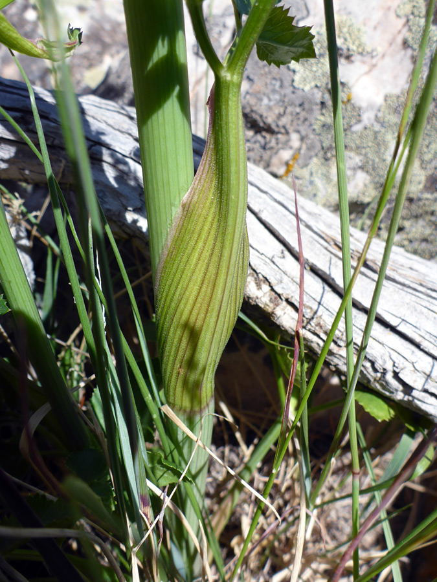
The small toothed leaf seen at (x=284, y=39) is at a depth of 147 millimetres.
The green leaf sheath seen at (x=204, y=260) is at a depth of 156 millimetres.
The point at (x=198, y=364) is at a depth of 176 millimetres.
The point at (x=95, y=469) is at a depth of 194 millimetres.
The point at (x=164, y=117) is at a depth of 153 millimetres.
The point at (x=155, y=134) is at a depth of 156 millimetres.
